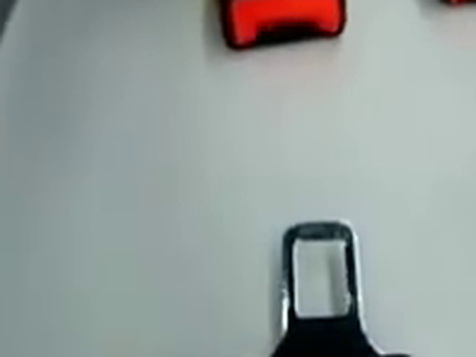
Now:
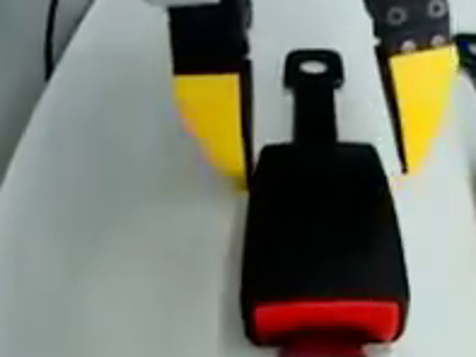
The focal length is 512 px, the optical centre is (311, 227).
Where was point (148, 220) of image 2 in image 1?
[139, 2]
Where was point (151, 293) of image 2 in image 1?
[146, 40]
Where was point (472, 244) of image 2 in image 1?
out of view
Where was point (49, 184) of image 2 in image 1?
[53, 3]
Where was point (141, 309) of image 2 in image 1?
[139, 51]
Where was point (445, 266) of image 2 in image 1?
out of view
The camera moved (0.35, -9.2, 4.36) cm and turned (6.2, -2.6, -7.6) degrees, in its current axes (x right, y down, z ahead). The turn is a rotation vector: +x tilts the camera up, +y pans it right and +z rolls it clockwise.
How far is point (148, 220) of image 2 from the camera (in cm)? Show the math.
In image 1: (139, 2)
Lens distortion: too large to triangulate
Depth ≈ 19.3 cm
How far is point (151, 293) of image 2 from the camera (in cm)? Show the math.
In image 1: (146, 40)
Lens distortion: too large to triangulate
Depth ≈ 17.6 cm
